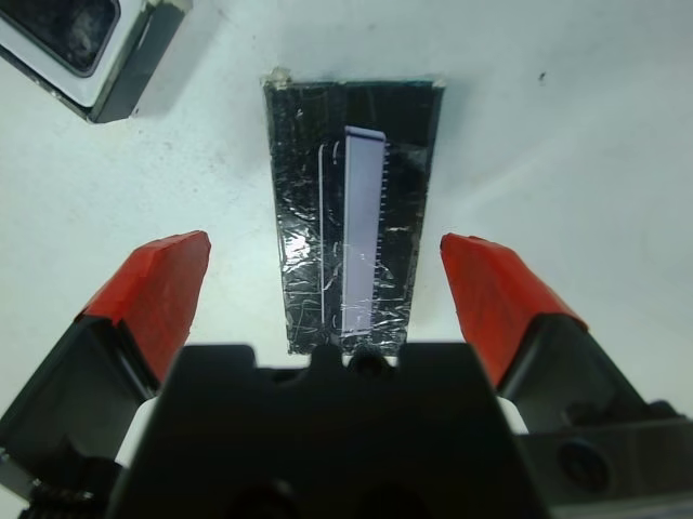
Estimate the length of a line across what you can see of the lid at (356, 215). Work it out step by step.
Real size: about 5.8 cm
Endpoints: (276, 211), (423, 219)
Size in the image = sqrt((423 - 276)^2 + (219 - 211)^2) = 147 px
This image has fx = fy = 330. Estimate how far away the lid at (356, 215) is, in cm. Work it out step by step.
Distance = focal length * real size / size in the image = 330 * 5.8 / 147 = 13.0 cm
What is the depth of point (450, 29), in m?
0.12
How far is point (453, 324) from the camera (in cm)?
18.6
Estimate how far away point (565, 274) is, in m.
0.16
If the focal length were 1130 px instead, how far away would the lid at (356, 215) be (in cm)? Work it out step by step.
Distance = focal length * real size / size in the image = 1130 * 5.8 / 147 = 44.6 cm
